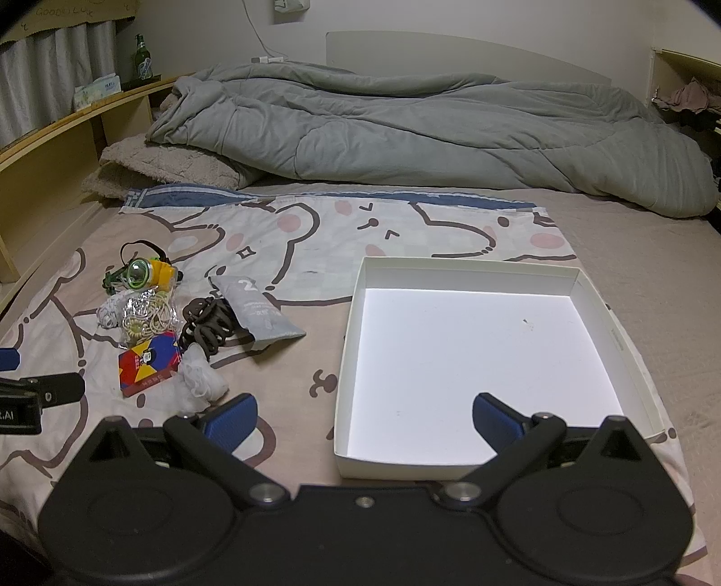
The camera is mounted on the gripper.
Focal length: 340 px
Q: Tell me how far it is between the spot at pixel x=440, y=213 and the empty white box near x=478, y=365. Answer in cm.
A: 33.2
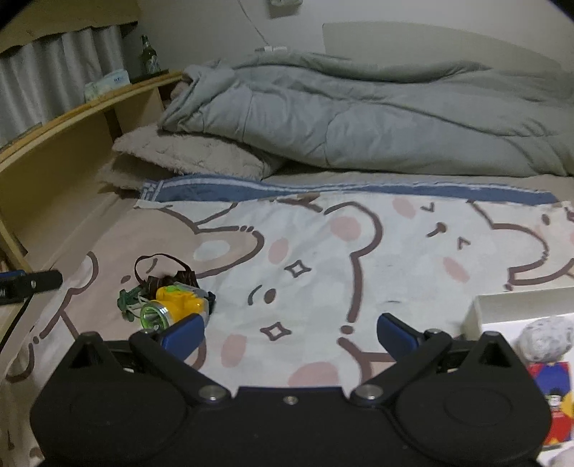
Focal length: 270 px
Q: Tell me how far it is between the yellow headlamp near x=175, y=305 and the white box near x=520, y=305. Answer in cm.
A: 40.2
